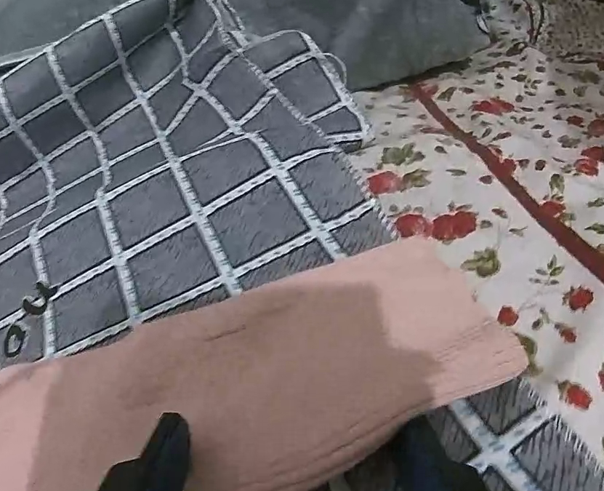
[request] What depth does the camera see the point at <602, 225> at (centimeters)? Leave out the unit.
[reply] 16.0
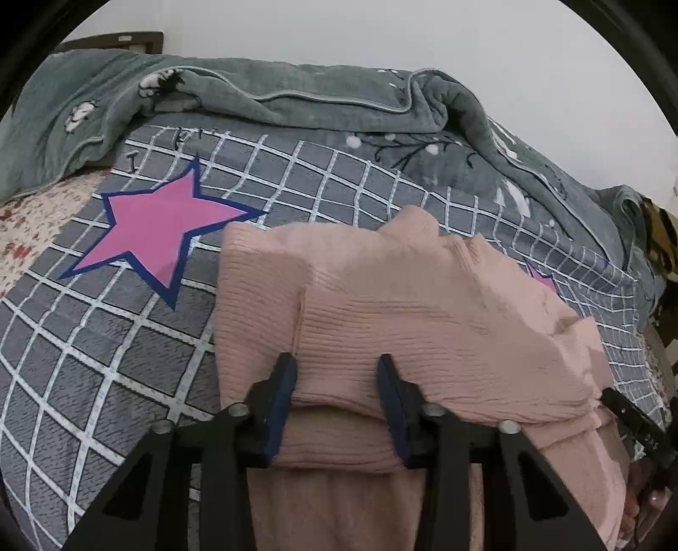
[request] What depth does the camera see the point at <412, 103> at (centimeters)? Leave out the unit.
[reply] 28.9
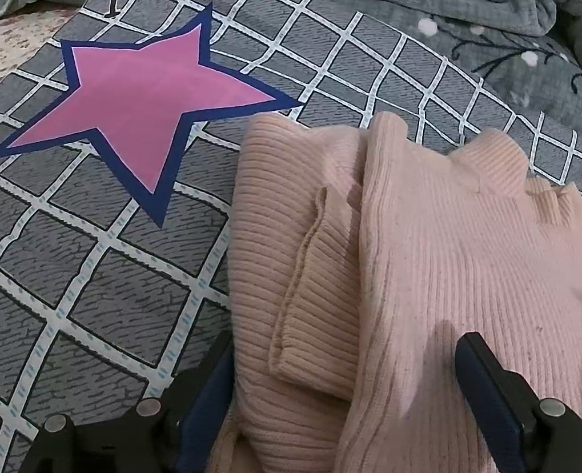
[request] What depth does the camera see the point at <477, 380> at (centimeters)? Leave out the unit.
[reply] 8.1
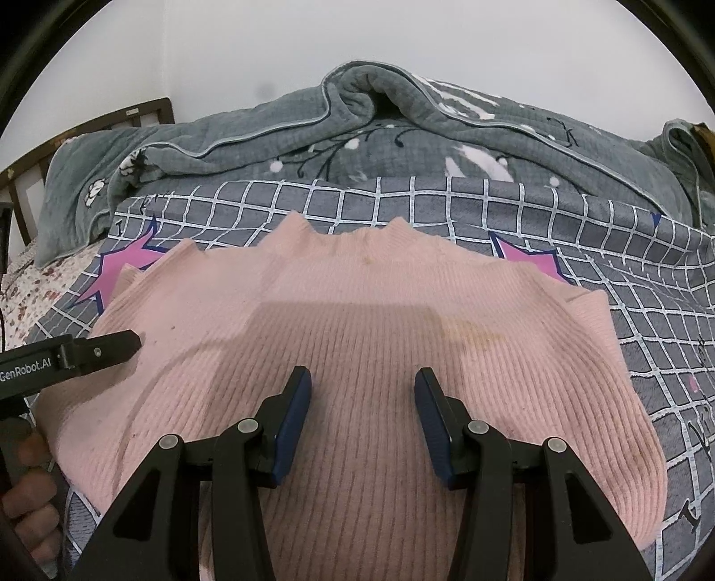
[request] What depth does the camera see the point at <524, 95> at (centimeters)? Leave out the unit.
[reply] 44.0
